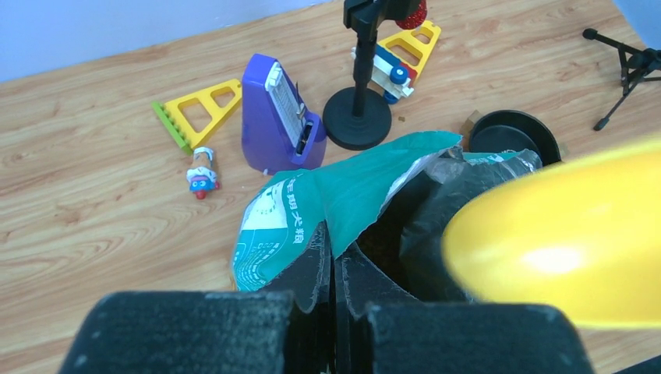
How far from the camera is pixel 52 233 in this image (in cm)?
48.5

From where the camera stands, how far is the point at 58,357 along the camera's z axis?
435 mm

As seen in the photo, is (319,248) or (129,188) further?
(129,188)

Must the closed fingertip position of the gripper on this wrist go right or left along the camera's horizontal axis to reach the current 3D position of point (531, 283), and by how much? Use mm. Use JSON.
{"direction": "right", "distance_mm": 56}

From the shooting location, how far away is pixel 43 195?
50.3 centimetres

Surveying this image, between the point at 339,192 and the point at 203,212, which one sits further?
the point at 203,212

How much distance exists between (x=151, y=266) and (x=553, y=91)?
2.271 ft

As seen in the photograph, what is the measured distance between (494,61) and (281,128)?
0.416 m

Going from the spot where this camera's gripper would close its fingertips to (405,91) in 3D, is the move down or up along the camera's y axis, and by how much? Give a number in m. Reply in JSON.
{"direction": "up", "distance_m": 0.170}

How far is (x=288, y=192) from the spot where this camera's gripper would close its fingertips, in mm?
34

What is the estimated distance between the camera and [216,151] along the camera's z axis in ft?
1.727

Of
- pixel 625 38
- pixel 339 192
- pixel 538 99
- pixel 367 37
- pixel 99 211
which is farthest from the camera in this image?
pixel 625 38

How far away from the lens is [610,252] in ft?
0.281

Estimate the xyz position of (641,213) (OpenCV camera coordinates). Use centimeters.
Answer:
(7.7, 0.6, 8.5)

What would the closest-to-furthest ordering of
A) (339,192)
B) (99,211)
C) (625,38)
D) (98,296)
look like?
(339,192) < (98,296) < (99,211) < (625,38)

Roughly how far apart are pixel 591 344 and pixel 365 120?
43.9cm

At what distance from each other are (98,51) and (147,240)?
0.350 metres

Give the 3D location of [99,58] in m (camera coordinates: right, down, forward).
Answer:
(-0.413, -0.229, 0.581)

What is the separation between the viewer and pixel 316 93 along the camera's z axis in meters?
0.560

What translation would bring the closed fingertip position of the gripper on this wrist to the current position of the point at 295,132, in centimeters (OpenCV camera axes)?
(-5.1, -9.3, 28.9)

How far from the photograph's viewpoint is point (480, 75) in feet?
1.883

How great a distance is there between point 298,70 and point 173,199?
11.51 inches

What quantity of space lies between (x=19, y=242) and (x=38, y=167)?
11.6 cm

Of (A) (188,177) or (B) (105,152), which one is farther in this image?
(B) (105,152)

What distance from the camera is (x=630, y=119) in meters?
0.548

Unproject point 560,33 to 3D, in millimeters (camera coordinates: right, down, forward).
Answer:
(406, -283, 603)

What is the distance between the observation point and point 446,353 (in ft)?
0.102
